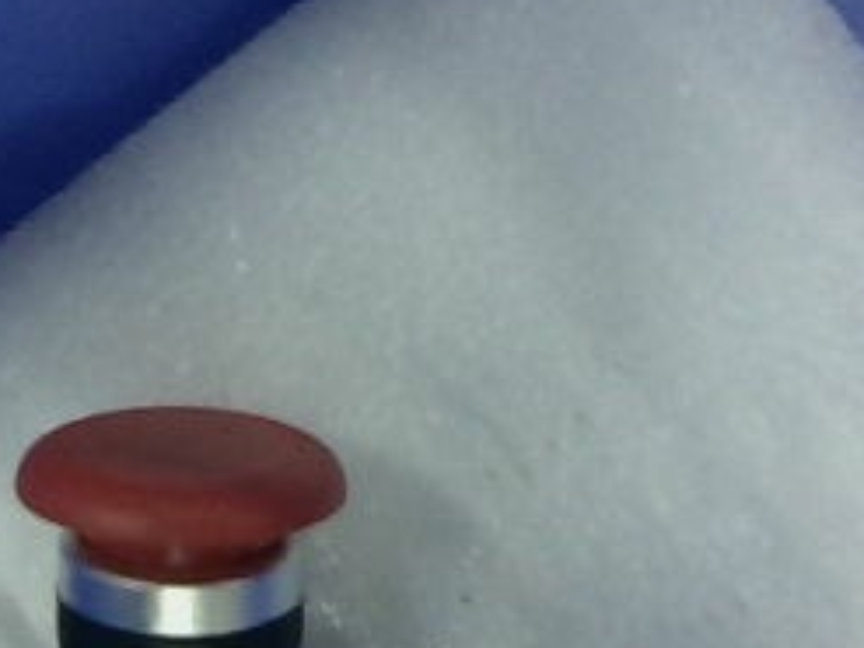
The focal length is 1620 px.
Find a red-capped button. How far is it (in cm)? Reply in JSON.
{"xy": [183, 495], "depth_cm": 17.5}
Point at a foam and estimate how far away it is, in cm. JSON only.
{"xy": [753, 530], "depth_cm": 21.0}
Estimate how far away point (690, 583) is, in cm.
21.1
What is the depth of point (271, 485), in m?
0.180
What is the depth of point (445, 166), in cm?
20.6
